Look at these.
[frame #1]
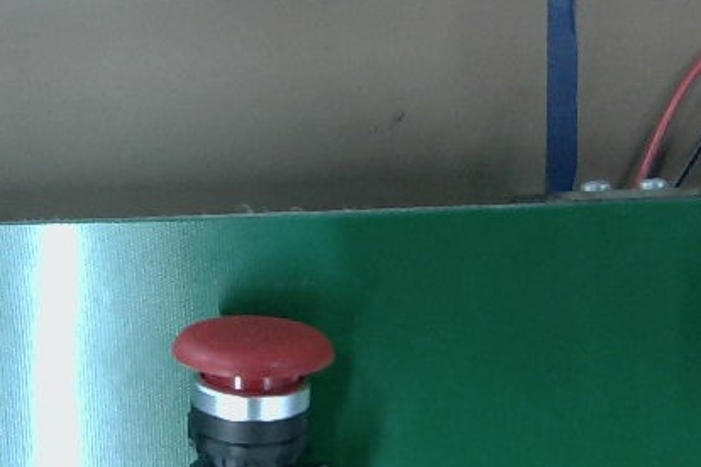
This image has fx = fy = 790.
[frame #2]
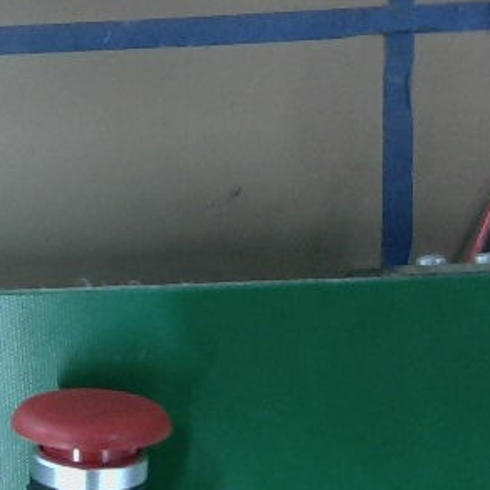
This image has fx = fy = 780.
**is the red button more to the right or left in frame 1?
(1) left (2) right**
1

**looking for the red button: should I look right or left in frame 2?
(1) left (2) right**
1

